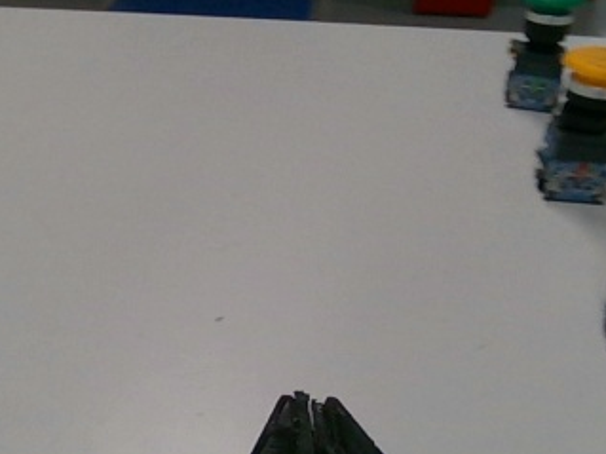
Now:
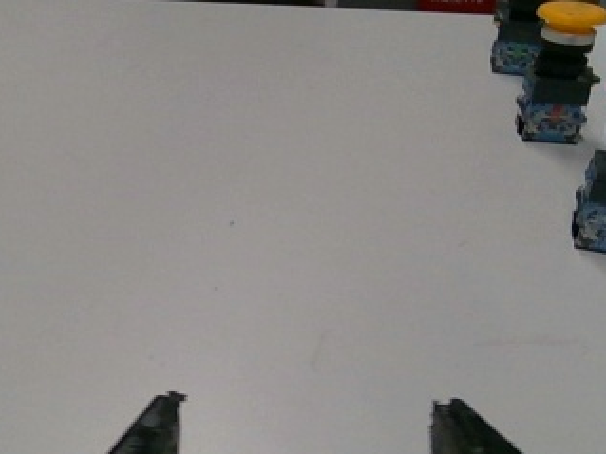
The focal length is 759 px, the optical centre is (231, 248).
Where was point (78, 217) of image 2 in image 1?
[47, 308]
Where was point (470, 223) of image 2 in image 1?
[489, 315]
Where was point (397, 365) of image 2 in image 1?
out of view
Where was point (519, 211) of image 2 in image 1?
[544, 299]
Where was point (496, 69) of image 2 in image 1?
[511, 103]
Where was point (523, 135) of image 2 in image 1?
[544, 193]
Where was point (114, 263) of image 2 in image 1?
[85, 374]
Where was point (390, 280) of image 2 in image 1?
[400, 399]
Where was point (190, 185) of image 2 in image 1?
[174, 262]
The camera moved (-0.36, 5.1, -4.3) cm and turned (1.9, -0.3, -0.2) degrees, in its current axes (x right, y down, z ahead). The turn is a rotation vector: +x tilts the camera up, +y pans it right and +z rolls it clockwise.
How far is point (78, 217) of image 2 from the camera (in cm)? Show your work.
Same point in image 1: (47, 308)
Lens distortion: small
Corrected for the turn = (47, 308) rotated by (-1.9, 0.3, 0.2) degrees = (50, 333)
Shift in y = 333 - 217 = 116 px
Pixels from centre = 333 - 248 = 85 px
Depth = (focal length * move down - pixels from centre * move ahead) / shift = (759 * 5.1 - 85 * (-4.3)) / 116 = (3870.9 - (-365.5)) / 116 = 4236.4 / 116 = 36.5 cm
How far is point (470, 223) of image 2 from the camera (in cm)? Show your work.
Same point in image 1: (489, 315)
Lens distortion: small
Corrected for the turn = (489, 315) rotated by (-1.9, 0.3, 0.2) degrees = (494, 342)
Shift in y = 342 - 223 = 119 px
Pixels from centre = 342 - 248 = 94 px
Depth = (focal length * move down - pixels from centre * move ahead) / shift = (759 * 5.1 - 94 * (-4.3)) / 119 = (3870.9 - (-404.2)) / 119 = 4275.1 / 119 = 35.9 cm
